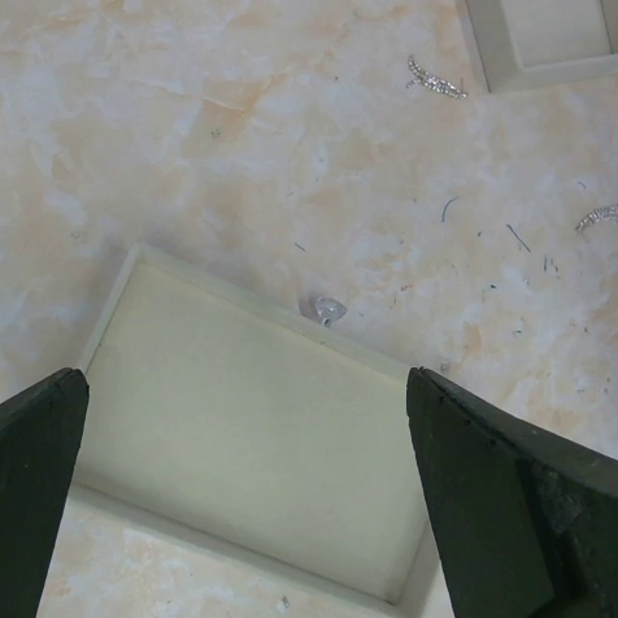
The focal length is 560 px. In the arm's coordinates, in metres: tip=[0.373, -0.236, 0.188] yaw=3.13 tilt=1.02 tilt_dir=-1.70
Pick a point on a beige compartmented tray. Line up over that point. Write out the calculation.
Beige compartmented tray: pixel (248, 453)
Spot straight below the gripper: (187, 387)
Gap right in the picture ≈ 0.035 m
Gap up in the picture ≈ -0.038 m
Picture right, in the arm's axes = (cos(yaw), sin(yaw)) = (cos(3.13), sin(3.13)) = (-1.000, 0.012)
Picture up, in the arm's axes = (-sin(yaw), cos(yaw)) = (-0.012, -1.000)
Move = gap right × picture right + gap up × picture up = 0.035 × (-1.000, 0.012) + (-0.038) × (-0.012, -1.000) = (-0.035, 0.038) m
Goal = tip + move = (0.373, -0.236) + (-0.035, 0.038) = (0.338, -0.198) m
Distance to move = √((-0.035)² + 0.038²) = 0.052 m
Lined up before moving (within 0.02 m)? 0.052 ≥ 0.02, so no
